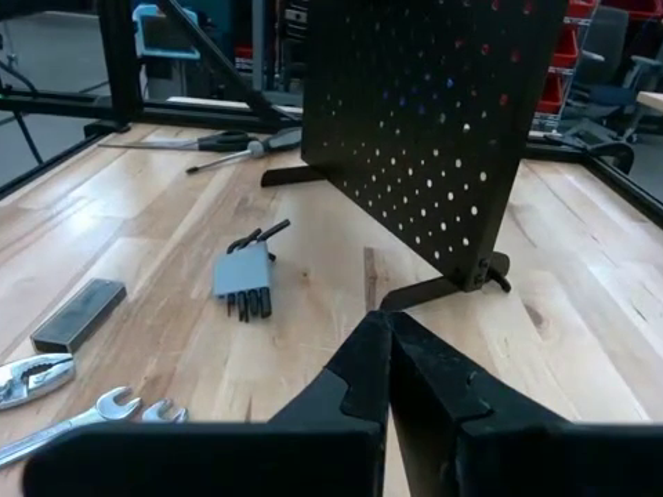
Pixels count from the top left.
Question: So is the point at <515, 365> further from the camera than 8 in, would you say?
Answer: yes

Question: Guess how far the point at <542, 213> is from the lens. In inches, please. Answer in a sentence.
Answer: Measured from the camera, the point at <542, 213> is 20.9 in away.

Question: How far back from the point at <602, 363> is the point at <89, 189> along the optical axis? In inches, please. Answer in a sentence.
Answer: Along the optical axis, the point at <89, 189> is offset behind the point at <602, 363> by 7.2 in.

